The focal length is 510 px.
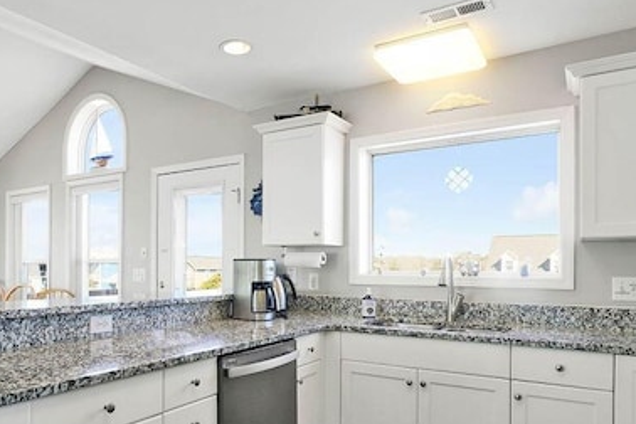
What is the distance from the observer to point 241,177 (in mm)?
3936

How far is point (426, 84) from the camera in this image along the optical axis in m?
3.33

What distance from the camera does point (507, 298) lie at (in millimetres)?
2996

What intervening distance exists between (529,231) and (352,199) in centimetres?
106

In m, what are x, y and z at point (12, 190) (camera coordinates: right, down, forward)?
(-3.50, -0.25, 5.43)

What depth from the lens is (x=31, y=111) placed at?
16.8 ft

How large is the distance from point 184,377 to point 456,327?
67.7 inches

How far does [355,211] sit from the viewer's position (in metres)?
3.45

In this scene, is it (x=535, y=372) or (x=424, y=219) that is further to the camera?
(x=424, y=219)

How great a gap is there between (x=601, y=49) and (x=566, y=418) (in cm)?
187

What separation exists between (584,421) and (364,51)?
212 centimetres

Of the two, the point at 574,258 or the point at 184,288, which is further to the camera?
the point at 184,288

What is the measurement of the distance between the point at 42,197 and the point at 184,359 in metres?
4.35

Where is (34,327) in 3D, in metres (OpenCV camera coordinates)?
(-1.14, 0.46, 1.87)

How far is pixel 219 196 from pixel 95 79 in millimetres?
2001

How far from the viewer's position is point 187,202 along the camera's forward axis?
169 inches

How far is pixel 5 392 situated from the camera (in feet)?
3.87

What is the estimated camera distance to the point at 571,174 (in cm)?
293

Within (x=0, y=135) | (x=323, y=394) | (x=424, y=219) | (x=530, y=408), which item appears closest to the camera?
(x=530, y=408)

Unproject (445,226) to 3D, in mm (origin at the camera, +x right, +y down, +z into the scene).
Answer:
(776, 106, 3326)

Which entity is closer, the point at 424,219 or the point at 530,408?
the point at 530,408

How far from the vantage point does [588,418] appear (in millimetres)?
2260

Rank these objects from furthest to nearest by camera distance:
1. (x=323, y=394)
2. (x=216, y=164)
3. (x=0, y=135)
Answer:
(x=0, y=135) > (x=216, y=164) > (x=323, y=394)
